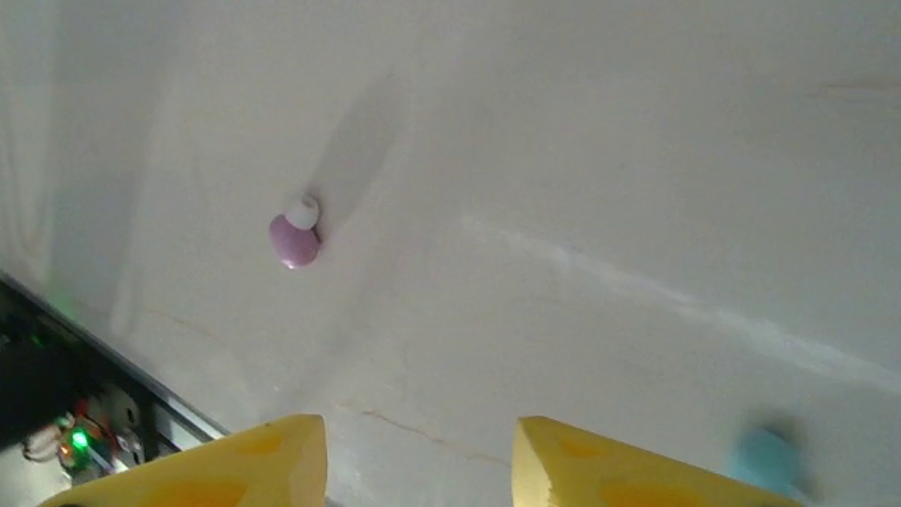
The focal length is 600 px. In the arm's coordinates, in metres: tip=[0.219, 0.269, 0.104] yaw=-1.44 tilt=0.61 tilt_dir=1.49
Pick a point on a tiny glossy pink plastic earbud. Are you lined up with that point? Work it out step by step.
Tiny glossy pink plastic earbud: pixel (294, 236)
Spot straight below the gripper: (602, 263)
Offset right in the image ~ -0.109 m
Offset up in the image ~ -0.013 m (measured parallel to the ground, though from here the point appears above the landing spot)
Image right, in the arm's axes = (cos(yaw), sin(yaw)) = (cos(-1.44), sin(-1.44)) = (0.130, -0.991)
Image up, in the arm's axes = (-sin(yaw), cos(yaw)) = (0.991, 0.130)
Move = offset right * image right + offset up * image up = -0.109 * (0.130, -0.991) + (-0.013) * (0.991, 0.130) = (-0.027, 0.106) m
New position = tip + move = (0.219, 0.269) + (-0.027, 0.106) = (0.192, 0.375) m
Distance to move = sqrt((-0.027)**2 + 0.106**2) = 0.109 m
Lined up (within 0.02 m)? 0.109 >= 0.02, so no
